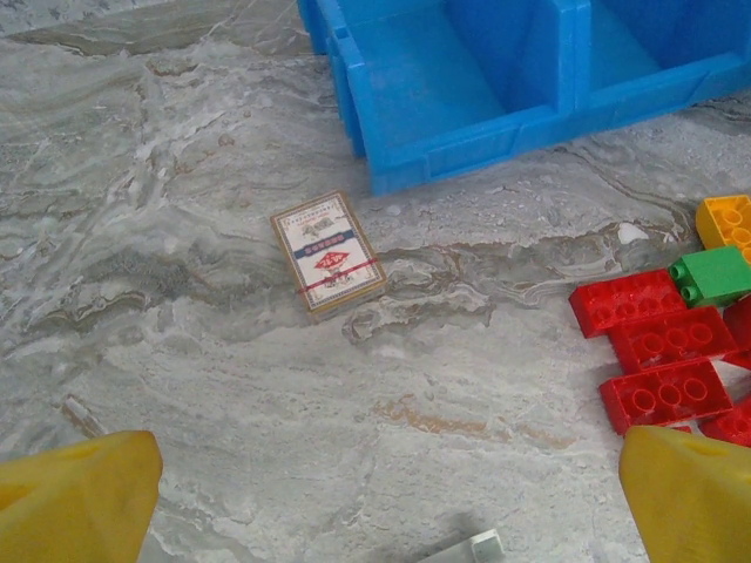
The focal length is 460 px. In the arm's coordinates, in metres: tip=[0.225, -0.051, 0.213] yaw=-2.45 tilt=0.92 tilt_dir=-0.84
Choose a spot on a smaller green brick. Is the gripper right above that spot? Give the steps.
Smaller green brick: pixel (712, 276)
Spot straight below the gripper: (405, 495)
Gap right in the picture ≈ 0.198 m
Gap up in the picture ≈ 0.127 m
Picture right, in the arm's axes = (cos(yaw), sin(yaw)) = (cos(-2.45), sin(-2.45)) = (-0.770, -0.638)
Picture up, in the arm's axes = (-sin(yaw), cos(yaw)) = (0.638, -0.770)
Move = gap right × picture right + gap up × picture up = 0.198 × (-0.770, -0.638) + 0.127 × (0.638, -0.770) = (-0.071, -0.224) m
Target = tip + move = (0.225, -0.051) + (-0.071, -0.224) = (0.154, -0.275) m
Length of the move = √((-0.071)² + (-0.224)²) = 0.235 m
Lined up (within 0.02 m)? 0.235 ≥ 0.02, so no
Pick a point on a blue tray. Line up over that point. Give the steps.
Blue tray: pixel (452, 87)
Spot straight below the gripper: (405, 495)
Gap right in the picture ≈ 0.048 m
Gap up in the picture ≈ 0.335 m
Picture right, in the arm's axes = (cos(yaw), sin(yaw)) = (cos(-2.45), sin(-2.45)) = (-0.770, -0.638)
Picture up, in the arm's axes = (-sin(yaw), cos(yaw)) = (0.638, -0.770)
Move = gap right × picture right + gap up × picture up = 0.048 × (-0.770, -0.638) + 0.335 × (0.638, -0.770) = (0.177, -0.289) m
Target = tip + move = (0.225, -0.051) + (0.177, -0.289) = (0.402, -0.340) m
Length of the move = √(0.177² + (-0.289)²) = 0.339 m
Lined up already (within 0.02 m)? 0.339 ≥ 0.02, so no
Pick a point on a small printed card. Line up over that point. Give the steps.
Small printed card: pixel (337, 269)
Spot straight below the gripper: (405, 495)
Gap right in the picture ≈ -0.046 m
Gap up in the picture ≈ 0.144 m
Picture right, in the arm's axes = (cos(yaw), sin(yaw)) = (cos(-2.45), sin(-2.45)) = (-0.770, -0.638)
Picture up, in the arm's axes = (-sin(yaw), cos(yaw)) = (0.638, -0.770)
Move = gap right × picture right + gap up × picture up = -0.046 × (-0.770, -0.638) + 0.144 × (0.638, -0.770) = (0.127, -0.082) m
Target = tip + move = (0.225, -0.051) + (0.127, -0.082) = (0.352, -0.133) m
Length of the move = √(0.127² + (-0.082)²) = 0.151 m
Lined up already (within 0.02 m)? 0.151 ≥ 0.02, so no
